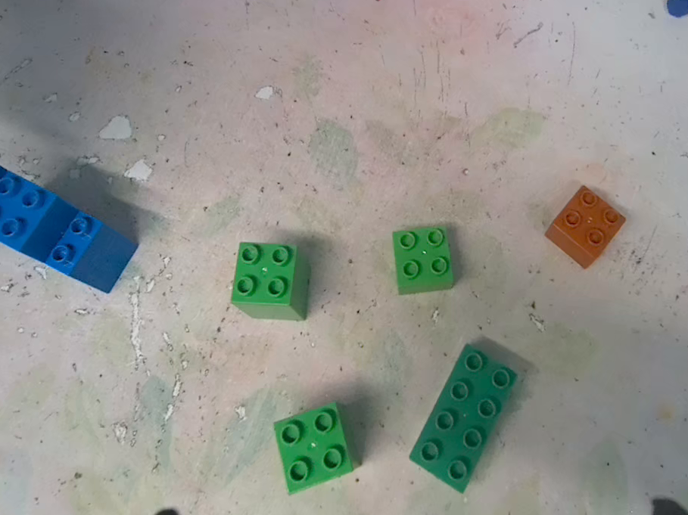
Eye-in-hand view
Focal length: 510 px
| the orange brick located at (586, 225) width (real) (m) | 0.031 |
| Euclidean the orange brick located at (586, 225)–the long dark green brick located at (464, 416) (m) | 0.122 |
